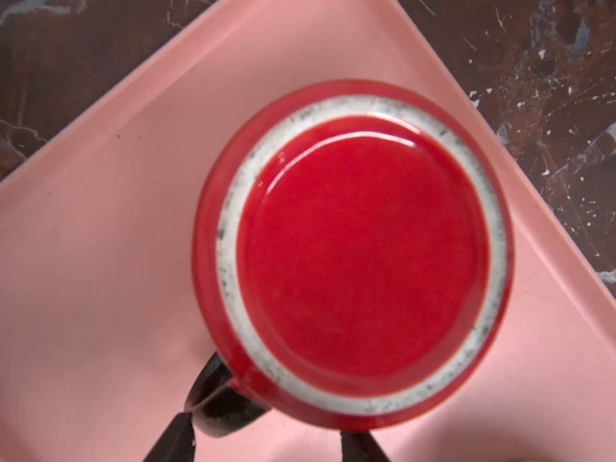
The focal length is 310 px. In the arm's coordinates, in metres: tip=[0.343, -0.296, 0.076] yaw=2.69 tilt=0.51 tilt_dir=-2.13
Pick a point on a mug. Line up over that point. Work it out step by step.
Mug: pixel (351, 248)
Going straight down, the gripper lands at: (261, 370)
Offset right in the picture: about 0.018 m
Offset up in the picture: about 0.052 m
Picture right, in the arm's axes = (cos(yaw), sin(yaw)) = (cos(2.69), sin(2.69)) = (-0.900, 0.436)
Picture up, in the arm's axes = (-sin(yaw), cos(yaw)) = (-0.436, -0.900)
Move = offset right * picture right + offset up * picture up = 0.018 * (-0.900, 0.436) + 0.052 * (-0.436, -0.900) = (-0.039, -0.039) m
New position = tip + move = (0.343, -0.296) + (-0.039, -0.039) = (0.304, -0.335) m
Length of the move = sqrt((-0.039)^2 + (-0.039)^2) = 0.055 m
Lined up already (within 0.02 m)? 0.055 >= 0.02, so no
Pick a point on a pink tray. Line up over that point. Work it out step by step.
Pink tray: pixel (52, 331)
Going straight down, the gripper lands at: (261, 370)
Offset right in the picture: about -0.101 m
Offset up in the picture: about 0.020 m
Picture right, in the arm's axes = (cos(yaw), sin(yaw)) = (cos(2.69), sin(2.69)) = (-0.900, 0.436)
Picture up, in the arm's axes = (-sin(yaw), cos(yaw)) = (-0.436, -0.900)
Move = offset right * picture right + offset up * picture up = -0.101 * (-0.900, 0.436) + 0.020 * (-0.436, -0.900) = (0.082, -0.062) m
New position = tip + move = (0.343, -0.296) + (0.082, -0.062) = (0.425, -0.358) m
Length of the move = sqrt(0.082^2 + (-0.062)^2) = 0.103 m
Lined up already (within 0.02 m)? 0.103 >= 0.02, so no
